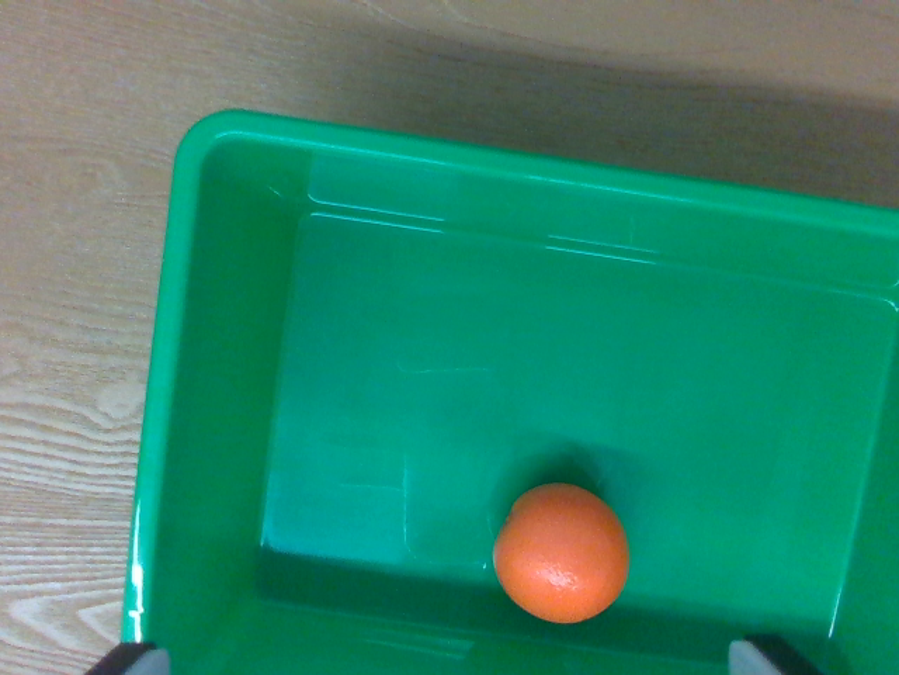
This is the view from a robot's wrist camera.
Input: Looking at the picture, what's the actual width of the orange? Use a full sentence.
Output: The orange has a width of 68 millimeters.
Input: Next, the distance between the glossy green tray near x=413, y=331 and the orange near x=559, y=551. Use a full sentence.
Output: A string stretched from the glossy green tray near x=413, y=331 to the orange near x=559, y=551 would measure 145 millimeters.
